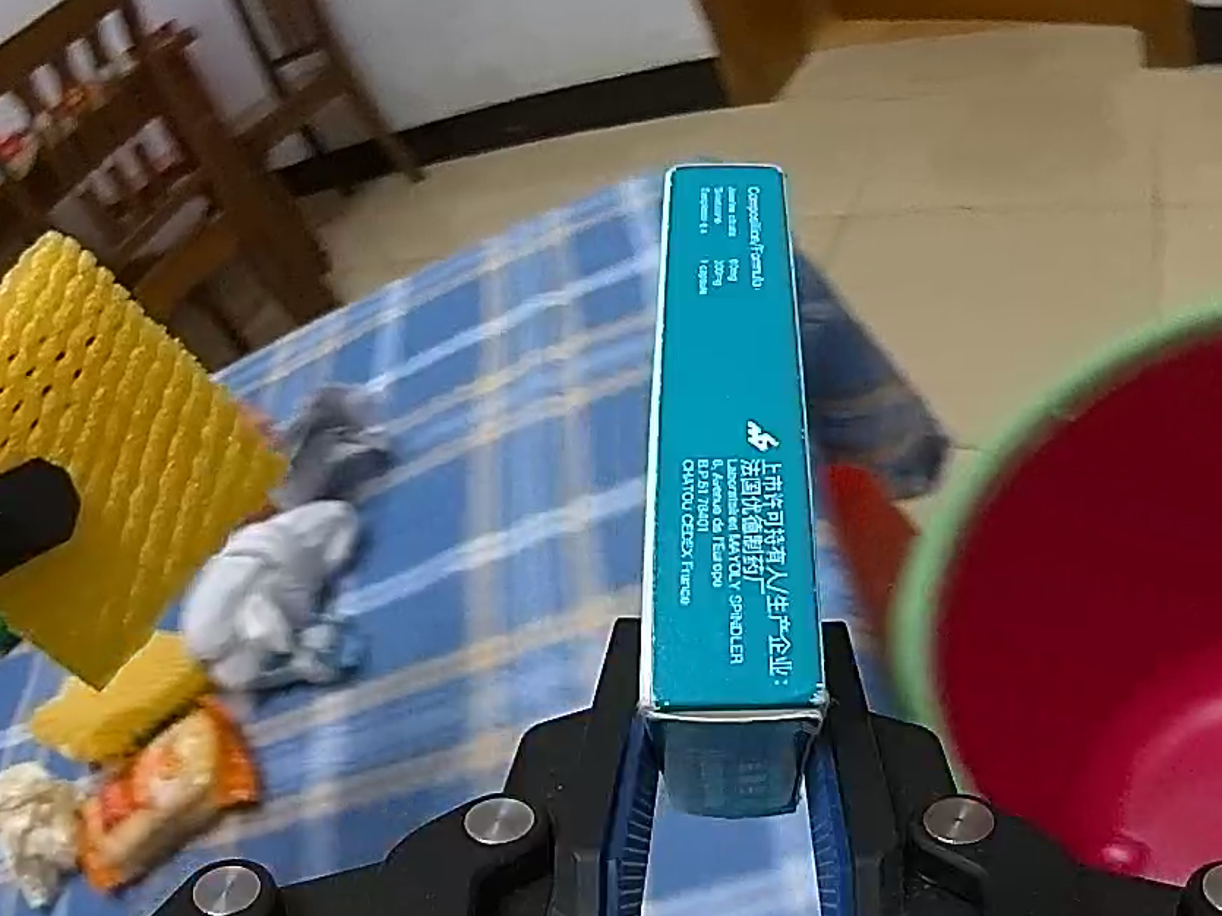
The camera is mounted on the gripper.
To keep the snack wrapper at pixel column 167, row 780 in view, which half of the photo should you cover, the right or left?
right
Which side of the snack wrapper at pixel column 167, row 780 would you tap to send it away from the middle of the picture, right or left?
right
